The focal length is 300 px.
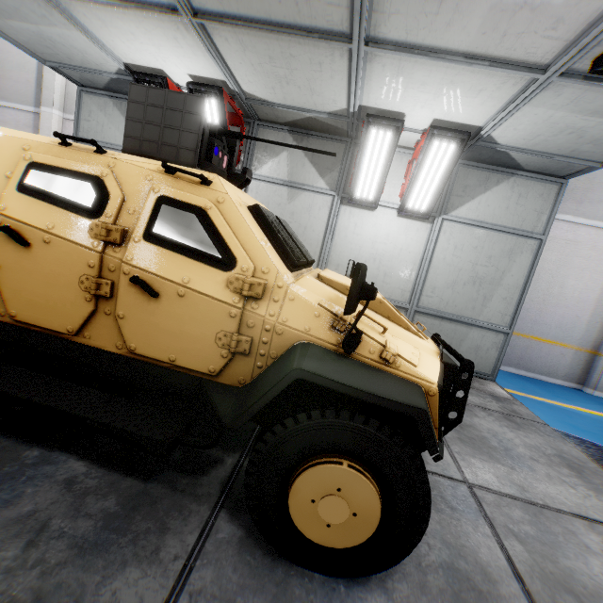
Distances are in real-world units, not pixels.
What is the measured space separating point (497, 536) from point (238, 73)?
20.3 ft

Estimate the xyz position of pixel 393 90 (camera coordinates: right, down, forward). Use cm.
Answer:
(124, -285, 408)

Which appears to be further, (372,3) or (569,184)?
(569,184)

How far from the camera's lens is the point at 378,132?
4.86 metres

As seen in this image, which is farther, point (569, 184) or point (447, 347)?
point (569, 184)

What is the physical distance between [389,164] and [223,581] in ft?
18.3

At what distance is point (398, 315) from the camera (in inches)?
90.0

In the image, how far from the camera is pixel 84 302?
6.32 ft

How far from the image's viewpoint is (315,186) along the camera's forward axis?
6141 millimetres

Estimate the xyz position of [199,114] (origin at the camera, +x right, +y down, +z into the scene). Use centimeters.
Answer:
(-77, -140, 226)

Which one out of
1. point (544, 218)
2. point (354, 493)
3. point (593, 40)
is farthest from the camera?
point (544, 218)

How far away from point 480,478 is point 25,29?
8.67 m

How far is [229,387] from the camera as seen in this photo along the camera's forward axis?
188cm

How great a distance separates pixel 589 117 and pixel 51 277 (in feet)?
19.0

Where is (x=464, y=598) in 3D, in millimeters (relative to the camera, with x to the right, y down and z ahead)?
(943, 1725, 1750)

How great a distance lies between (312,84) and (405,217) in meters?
2.91

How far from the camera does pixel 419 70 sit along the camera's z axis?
3543 mm

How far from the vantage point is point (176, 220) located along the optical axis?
1867 millimetres

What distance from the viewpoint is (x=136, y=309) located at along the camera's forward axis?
6.18ft

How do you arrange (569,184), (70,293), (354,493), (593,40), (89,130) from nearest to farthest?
1. (354,493)
2. (70,293)
3. (593,40)
4. (89,130)
5. (569,184)

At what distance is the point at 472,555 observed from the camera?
2045mm

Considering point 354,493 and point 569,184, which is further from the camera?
point 569,184

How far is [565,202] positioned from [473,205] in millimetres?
3447
